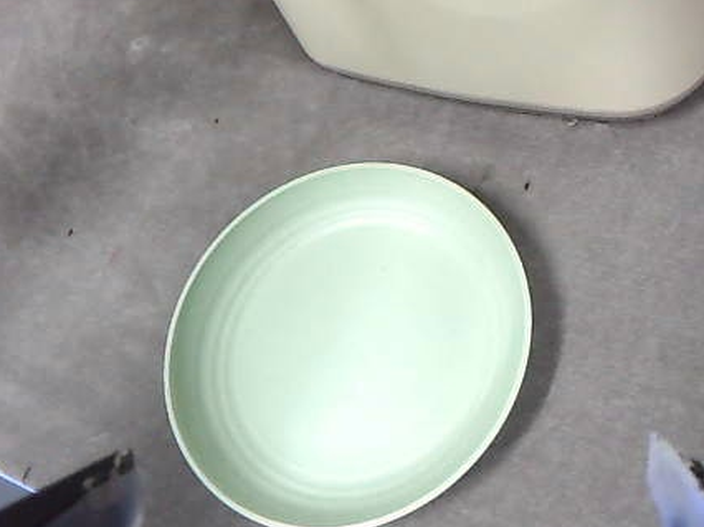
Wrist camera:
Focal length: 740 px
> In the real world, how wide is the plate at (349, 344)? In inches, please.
I'd estimate 7.7 inches.
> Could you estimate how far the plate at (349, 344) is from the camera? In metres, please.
The depth is 0.392 metres.
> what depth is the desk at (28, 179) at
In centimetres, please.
51.4 centimetres, roughly.
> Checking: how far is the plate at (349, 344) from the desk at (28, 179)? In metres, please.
About 0.282 metres apart.
